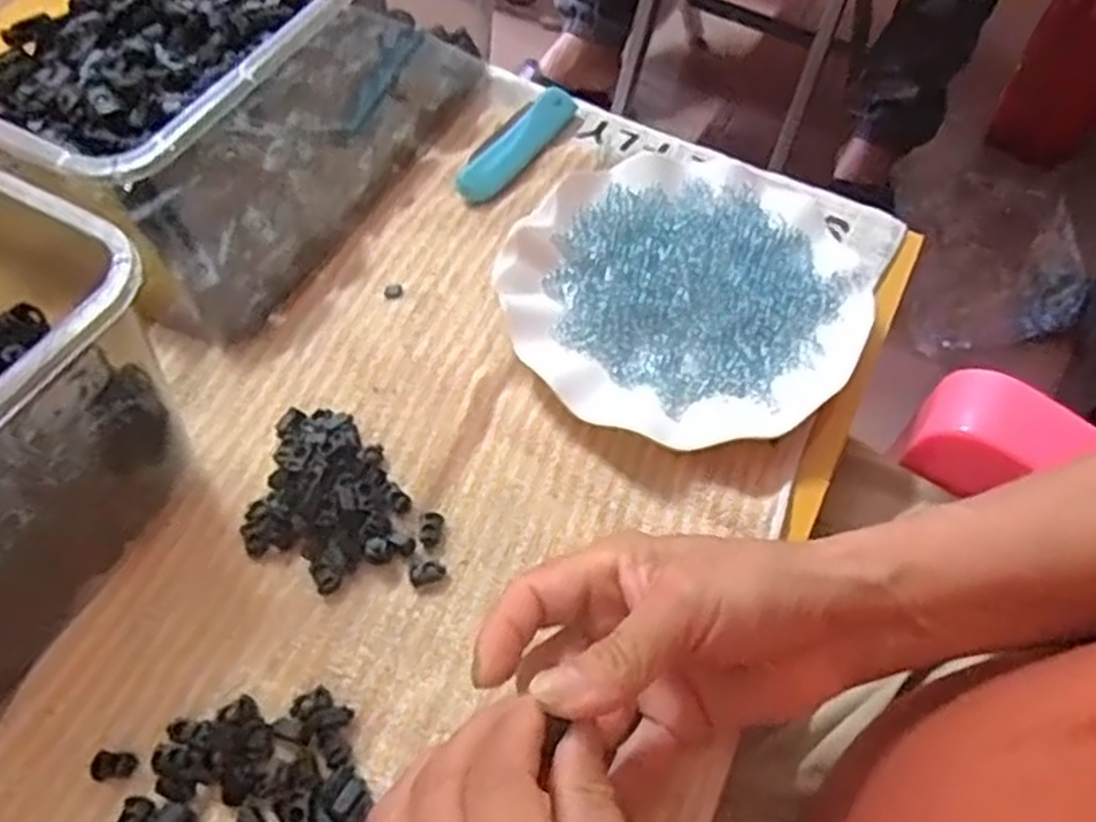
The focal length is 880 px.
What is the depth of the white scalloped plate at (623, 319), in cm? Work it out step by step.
Endpoints: (495, 296), (873, 296)
Real span ≈ 19.9 cm
Span in pixels = 873 - 495 = 378 px
Depth = focal length · real span / span in pixels = 880 · 19.9 / 378 = 46.3 cm
